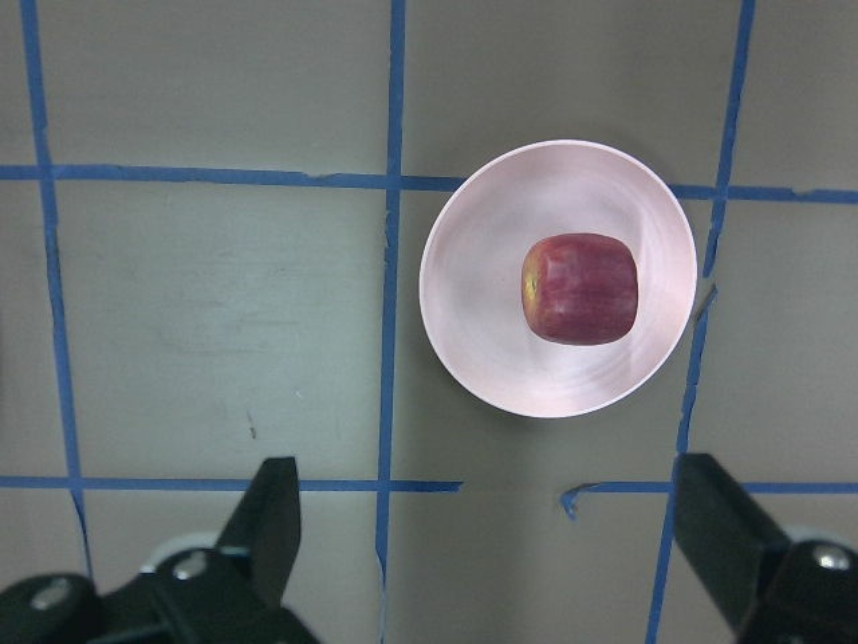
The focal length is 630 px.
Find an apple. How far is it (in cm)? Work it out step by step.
Position in the image: (579, 275)
Edges: (522, 289), (637, 289)
Size in the image = 637 - 522 = 115 px
Real size ≈ 7.5 cm
Distance = focal length × real size / size in the image = 630 × 7.5 / 115 = 41.1 cm
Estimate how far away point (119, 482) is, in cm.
48.4
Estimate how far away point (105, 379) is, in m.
0.463
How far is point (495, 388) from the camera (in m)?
0.462
